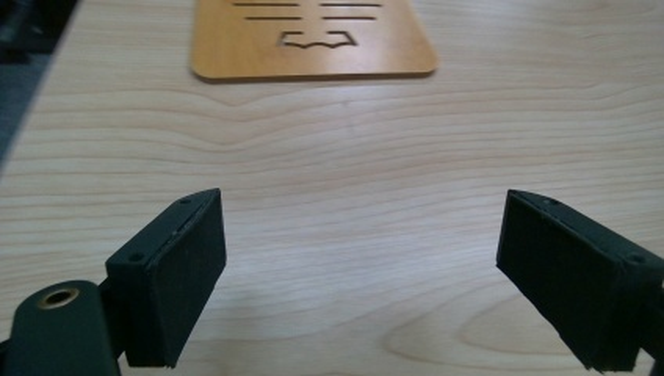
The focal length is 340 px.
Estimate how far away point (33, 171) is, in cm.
14.1
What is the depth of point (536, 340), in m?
0.12
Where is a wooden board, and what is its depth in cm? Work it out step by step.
Pixel: (268, 38)
Endpoints: (194, 39), (425, 39)
Size in pixels = 425 - 194 = 231 px
Real size ≈ 13.7 cm
Distance from the camera = focal length * real size / size in pixels = 340 * 13.7 / 231 = 20.2 cm
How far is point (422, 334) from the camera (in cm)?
12.2
